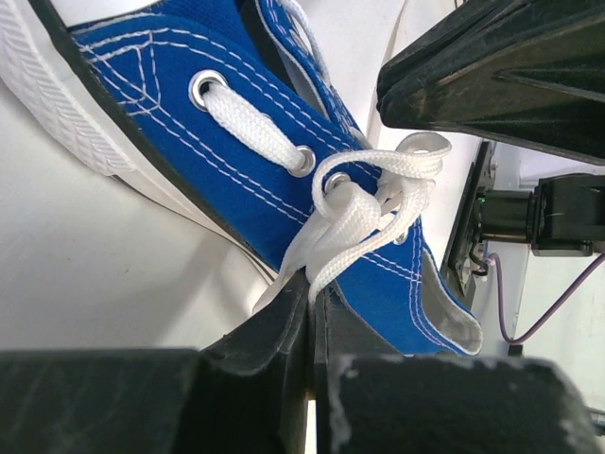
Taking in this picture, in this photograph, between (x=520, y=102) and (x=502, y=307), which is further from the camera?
(x=502, y=307)

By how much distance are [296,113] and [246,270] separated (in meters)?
0.08

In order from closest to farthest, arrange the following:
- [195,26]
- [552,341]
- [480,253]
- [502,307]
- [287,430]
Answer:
1. [287,430]
2. [195,26]
3. [480,253]
4. [502,307]
5. [552,341]

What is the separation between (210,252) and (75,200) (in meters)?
0.05

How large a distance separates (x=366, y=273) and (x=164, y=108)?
0.302 ft

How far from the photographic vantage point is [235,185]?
0.13 metres

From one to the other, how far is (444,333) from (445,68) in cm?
13.1

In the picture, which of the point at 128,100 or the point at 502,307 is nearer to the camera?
the point at 128,100

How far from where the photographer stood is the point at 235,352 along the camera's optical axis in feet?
0.25

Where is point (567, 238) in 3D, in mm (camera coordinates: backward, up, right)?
(-397, -12, 270)

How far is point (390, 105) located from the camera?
0.13 m

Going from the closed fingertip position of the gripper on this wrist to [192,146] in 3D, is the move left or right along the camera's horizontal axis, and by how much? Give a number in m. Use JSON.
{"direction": "left", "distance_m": 0.037}

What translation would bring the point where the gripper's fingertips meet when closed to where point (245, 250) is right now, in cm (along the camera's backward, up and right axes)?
(-2.3, 0.9, -2.9)

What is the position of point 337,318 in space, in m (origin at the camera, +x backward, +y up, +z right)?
(-0.097, -0.022, 0.009)

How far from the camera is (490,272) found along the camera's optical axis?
1.977ft

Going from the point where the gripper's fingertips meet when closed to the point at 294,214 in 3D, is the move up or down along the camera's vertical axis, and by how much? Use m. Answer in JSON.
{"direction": "up", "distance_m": 0.023}

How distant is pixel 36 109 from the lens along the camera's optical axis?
10.9 centimetres

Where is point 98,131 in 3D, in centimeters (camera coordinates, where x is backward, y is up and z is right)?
(-10.9, 2.4, -5.2)

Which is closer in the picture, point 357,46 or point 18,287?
point 18,287

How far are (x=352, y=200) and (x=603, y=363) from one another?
101.12 inches

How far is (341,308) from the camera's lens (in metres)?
0.10

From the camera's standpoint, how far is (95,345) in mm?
128

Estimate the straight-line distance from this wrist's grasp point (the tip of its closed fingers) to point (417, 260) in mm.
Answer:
45

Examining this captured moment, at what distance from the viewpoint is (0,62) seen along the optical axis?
0.334 feet

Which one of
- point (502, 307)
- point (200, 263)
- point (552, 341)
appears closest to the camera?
point (200, 263)

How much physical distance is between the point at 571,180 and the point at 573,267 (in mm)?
2271

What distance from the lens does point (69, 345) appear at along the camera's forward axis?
0.12 m
